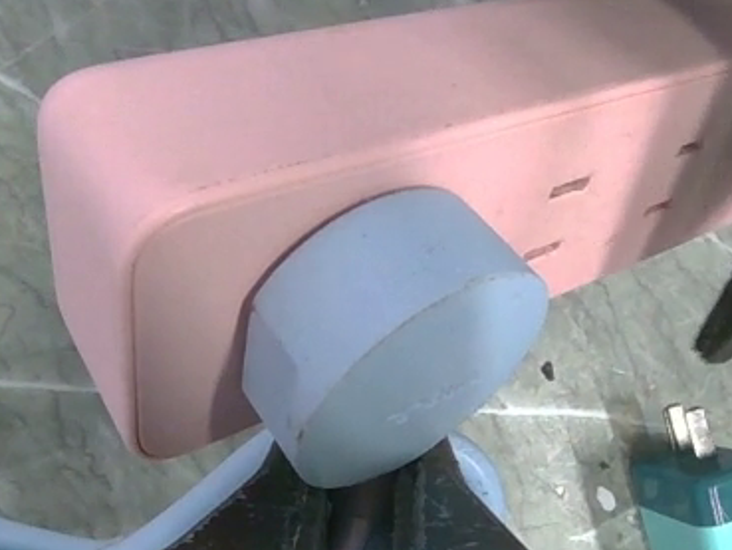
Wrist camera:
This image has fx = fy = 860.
How much distance separates the camera from the spot at pixel <641, 543>, in inches? Round it.
10
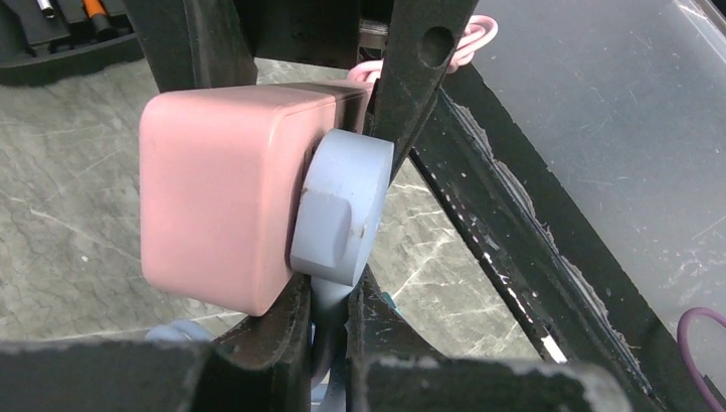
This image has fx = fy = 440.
How much distance separates the camera from the spot at pixel <544, 44>, in inches? Round it.
19
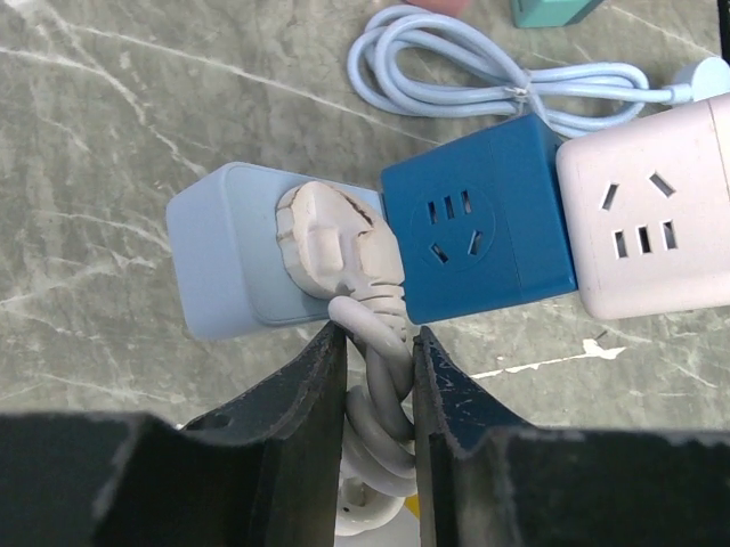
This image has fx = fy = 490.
How much distance separates the camera from the spot at pixel <105, 370>, in inches? Round it.
11
